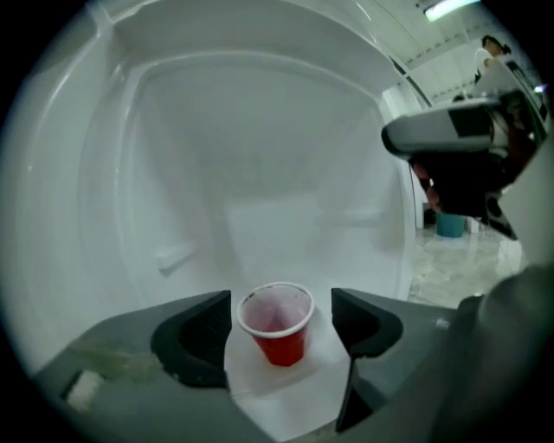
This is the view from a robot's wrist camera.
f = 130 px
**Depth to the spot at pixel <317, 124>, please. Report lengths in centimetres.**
40.2 centimetres

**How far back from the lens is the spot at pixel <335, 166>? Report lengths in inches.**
17.0 inches

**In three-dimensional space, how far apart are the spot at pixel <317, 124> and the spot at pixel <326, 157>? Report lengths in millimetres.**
131 millimetres

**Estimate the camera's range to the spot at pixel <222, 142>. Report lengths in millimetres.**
390 millimetres

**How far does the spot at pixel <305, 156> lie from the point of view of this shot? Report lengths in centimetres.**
43.0 centimetres

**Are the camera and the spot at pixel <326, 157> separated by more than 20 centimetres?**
Yes

